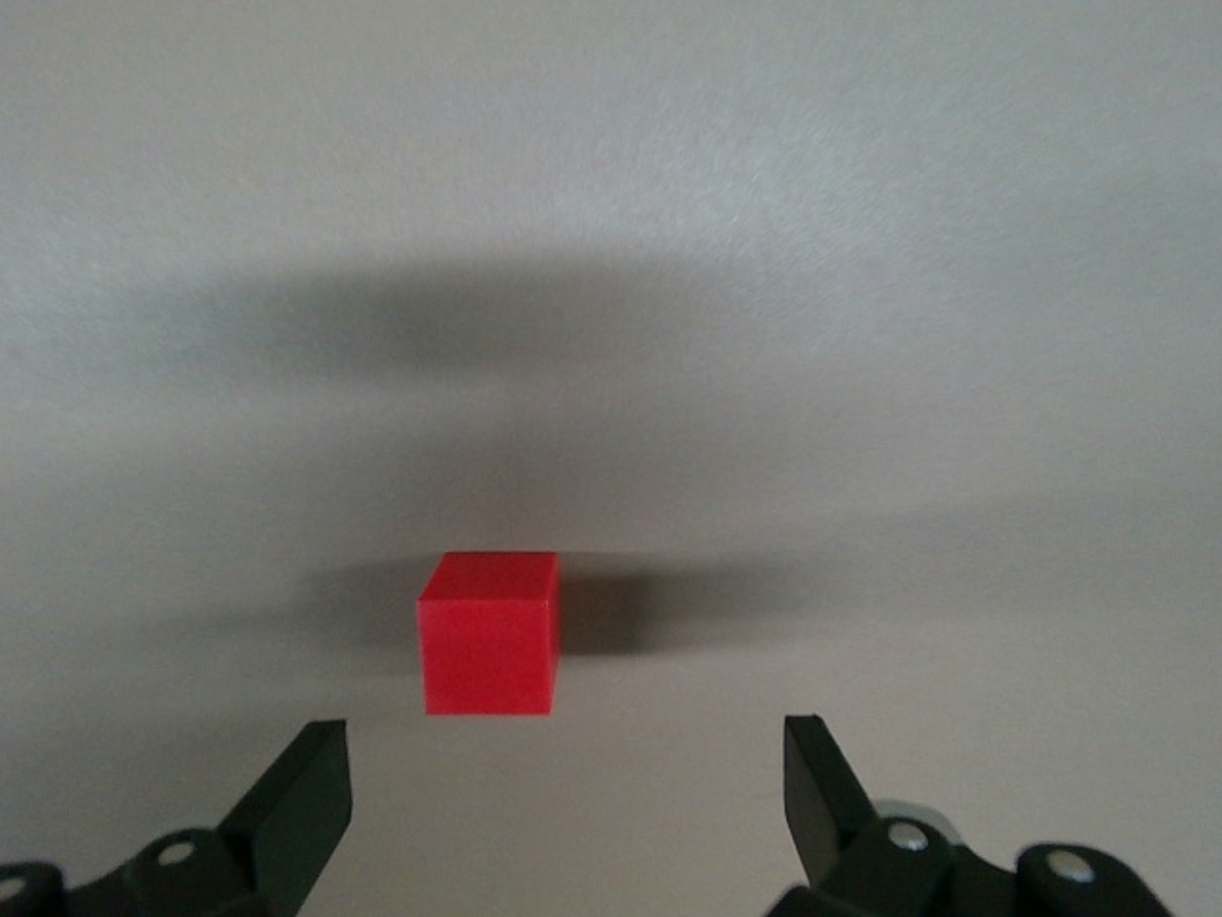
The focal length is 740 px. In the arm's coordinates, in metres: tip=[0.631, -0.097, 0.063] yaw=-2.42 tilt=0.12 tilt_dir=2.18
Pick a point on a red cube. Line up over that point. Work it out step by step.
Red cube: pixel (489, 602)
Going straight down, the gripper lands at: (581, 598)
Error right in the picture ~ -0.023 m
Error up in the picture ~ 0.013 m
Picture right, in the arm's axes = (cos(yaw), sin(yaw)) = (cos(-2.42), sin(-2.42)) = (-0.751, -0.661)
Picture up, in the arm's axes = (-sin(yaw), cos(yaw)) = (0.661, -0.751)
Move = error right * picture right + error up * picture up = -0.023 * (-0.751, -0.661) + 0.013 * (0.661, -0.751) = (0.026, 0.005) m
Goal = tip + move = (0.631, -0.097) + (0.026, 0.005) = (0.657, -0.092) m
Length of the move = sqrt(0.026**2 + 0.005**2) = 0.026 m
Lined up before moving (within 0.02 m)? 0.026 >= 0.02, so no
